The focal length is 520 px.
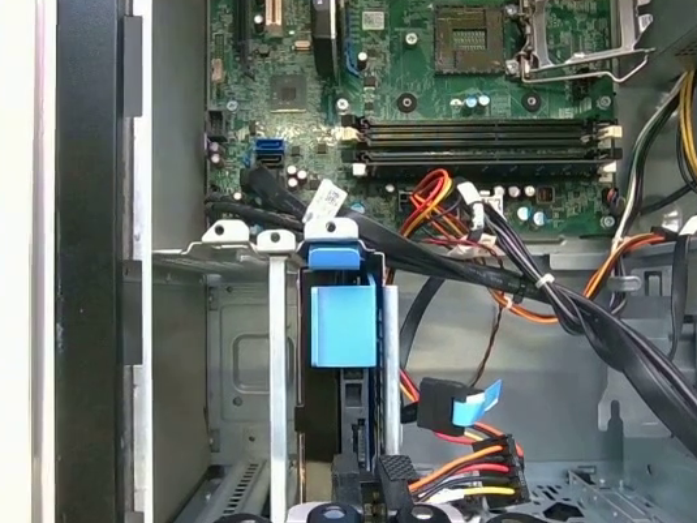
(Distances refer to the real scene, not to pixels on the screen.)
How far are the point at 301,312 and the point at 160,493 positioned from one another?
0.361 ft

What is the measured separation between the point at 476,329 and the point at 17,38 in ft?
1.145

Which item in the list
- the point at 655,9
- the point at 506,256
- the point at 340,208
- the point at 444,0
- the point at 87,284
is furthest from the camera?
the point at 444,0

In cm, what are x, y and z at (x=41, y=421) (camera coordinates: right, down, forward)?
(-19.6, 10.2, 31.8)

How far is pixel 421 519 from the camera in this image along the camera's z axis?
11.2 centimetres

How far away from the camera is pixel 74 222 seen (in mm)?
151

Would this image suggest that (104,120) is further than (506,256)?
No

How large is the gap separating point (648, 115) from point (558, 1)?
0.291ft

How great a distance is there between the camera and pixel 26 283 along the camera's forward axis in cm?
32.3

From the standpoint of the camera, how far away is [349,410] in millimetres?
169

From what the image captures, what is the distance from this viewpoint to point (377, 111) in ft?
1.031

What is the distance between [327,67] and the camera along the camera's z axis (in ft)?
0.915

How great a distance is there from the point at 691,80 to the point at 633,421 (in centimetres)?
19.7

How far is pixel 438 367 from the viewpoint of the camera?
0.322 meters

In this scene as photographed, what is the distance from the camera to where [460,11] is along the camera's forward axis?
12.53 inches

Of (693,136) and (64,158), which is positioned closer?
(64,158)

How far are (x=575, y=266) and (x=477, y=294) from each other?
60 millimetres

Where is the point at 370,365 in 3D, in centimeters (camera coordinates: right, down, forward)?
(0.7, 3.4, 16.7)

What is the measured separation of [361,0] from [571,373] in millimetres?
264

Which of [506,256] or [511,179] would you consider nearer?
[506,256]

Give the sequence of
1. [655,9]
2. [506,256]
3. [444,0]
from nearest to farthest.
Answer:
1. [506,256]
2. [655,9]
3. [444,0]

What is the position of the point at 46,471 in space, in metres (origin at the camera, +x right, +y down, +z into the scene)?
(-0.192, 0.134, 0.317)

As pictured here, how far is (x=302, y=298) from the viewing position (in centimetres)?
17.1
